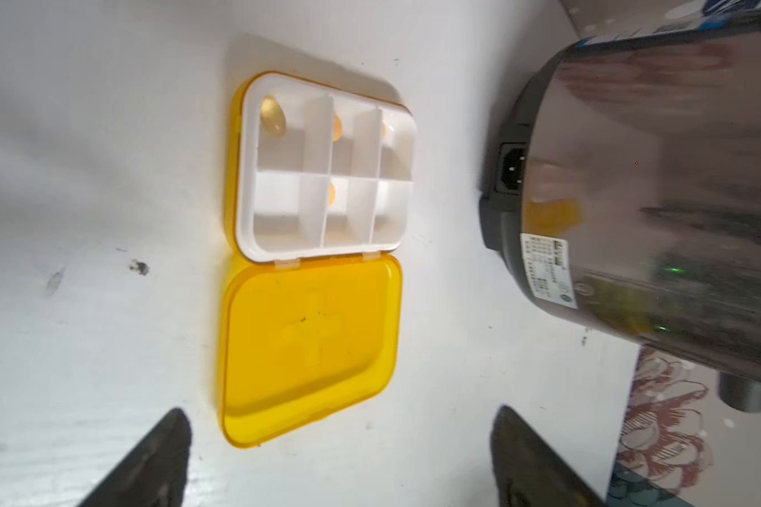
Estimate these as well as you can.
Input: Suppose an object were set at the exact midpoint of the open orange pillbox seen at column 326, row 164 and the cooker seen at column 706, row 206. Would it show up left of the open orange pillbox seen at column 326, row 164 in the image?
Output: no
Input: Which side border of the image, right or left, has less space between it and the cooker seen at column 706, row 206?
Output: right
